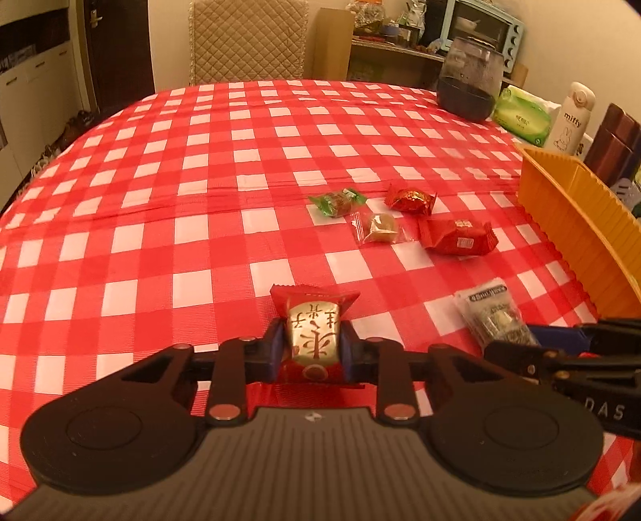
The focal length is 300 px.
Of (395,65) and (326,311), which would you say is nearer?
(326,311)

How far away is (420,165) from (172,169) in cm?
27.3

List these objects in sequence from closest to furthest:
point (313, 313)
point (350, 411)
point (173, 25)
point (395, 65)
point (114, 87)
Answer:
point (350, 411)
point (313, 313)
point (173, 25)
point (395, 65)
point (114, 87)

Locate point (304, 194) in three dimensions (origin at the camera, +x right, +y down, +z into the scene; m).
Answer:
(-0.006, -0.051, 0.260)

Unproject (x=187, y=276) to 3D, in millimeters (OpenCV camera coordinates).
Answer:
(-85, 16, 191)

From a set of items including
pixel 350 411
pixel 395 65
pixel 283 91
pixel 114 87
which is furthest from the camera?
pixel 114 87

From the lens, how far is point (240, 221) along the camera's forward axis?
0.231 meters

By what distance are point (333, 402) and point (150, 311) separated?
0.125m

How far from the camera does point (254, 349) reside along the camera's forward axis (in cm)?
10.0

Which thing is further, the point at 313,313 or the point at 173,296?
the point at 173,296

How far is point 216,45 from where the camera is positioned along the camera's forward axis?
82.3 cm

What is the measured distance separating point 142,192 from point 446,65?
1.816 feet

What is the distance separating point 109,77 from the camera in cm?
200.6

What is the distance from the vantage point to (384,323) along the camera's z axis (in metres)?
0.182

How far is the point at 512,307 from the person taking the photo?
0.171 metres

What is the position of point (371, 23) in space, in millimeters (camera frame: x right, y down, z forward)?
(228, -874, 878)

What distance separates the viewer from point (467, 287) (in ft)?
0.678

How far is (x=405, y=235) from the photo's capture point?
0.239 meters

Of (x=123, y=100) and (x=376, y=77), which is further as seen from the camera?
(x=123, y=100)

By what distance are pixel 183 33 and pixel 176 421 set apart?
136.9 cm

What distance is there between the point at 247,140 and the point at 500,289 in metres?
0.296

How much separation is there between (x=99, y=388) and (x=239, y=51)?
3.687ft

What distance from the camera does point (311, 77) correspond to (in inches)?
46.41
